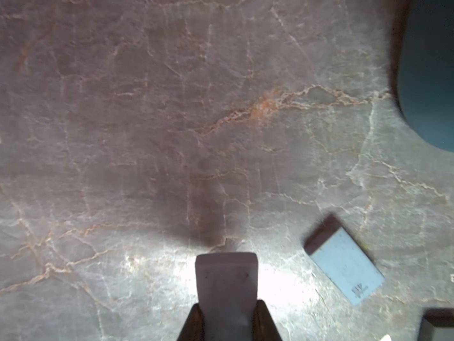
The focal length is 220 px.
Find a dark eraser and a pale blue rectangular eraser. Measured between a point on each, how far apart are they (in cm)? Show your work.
Dark eraser: pixel (442, 336), depth ≈ 14.0 cm
Pale blue rectangular eraser: pixel (342, 260), depth ≈ 12.6 cm
Difference across the image ≈ 8.8 cm
Depth difference = 14.0 − 12.6 = 1.4 cm
Distance = √(difference across the image² + depth difference²) = √(8.8² + 1.4²) = 8.9 cm
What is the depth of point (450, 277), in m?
0.143
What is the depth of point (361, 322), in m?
0.146
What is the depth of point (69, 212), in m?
0.123
